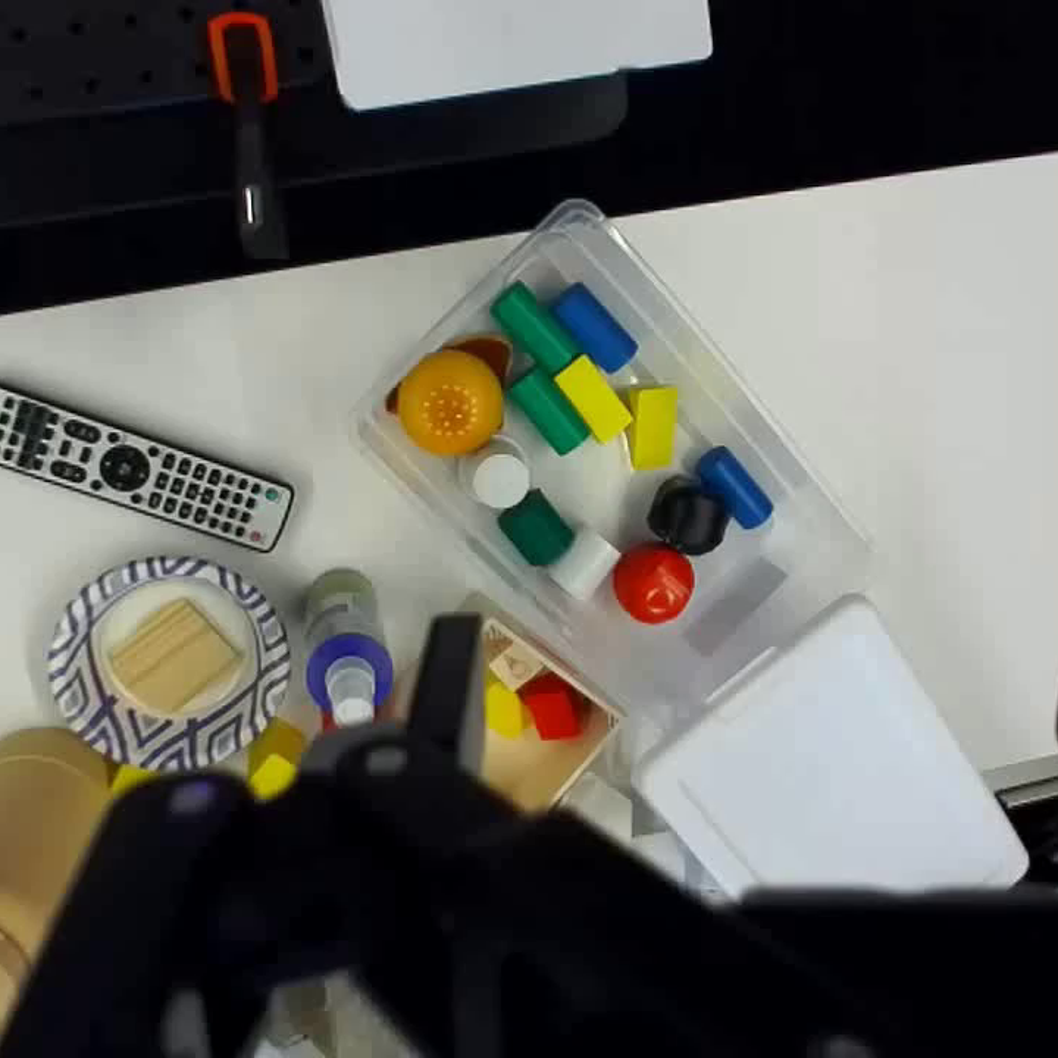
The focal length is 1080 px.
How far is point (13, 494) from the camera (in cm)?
69.6
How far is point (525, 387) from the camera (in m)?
0.717
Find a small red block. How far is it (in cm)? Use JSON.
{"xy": [550, 700], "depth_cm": 79.2}
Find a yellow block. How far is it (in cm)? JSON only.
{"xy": [582, 384], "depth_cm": 71.6}
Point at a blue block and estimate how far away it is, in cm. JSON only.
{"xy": [576, 306], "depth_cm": 71.7}
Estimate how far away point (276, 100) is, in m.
0.631
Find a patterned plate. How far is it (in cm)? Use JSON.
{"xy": [165, 744], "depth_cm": 75.1}
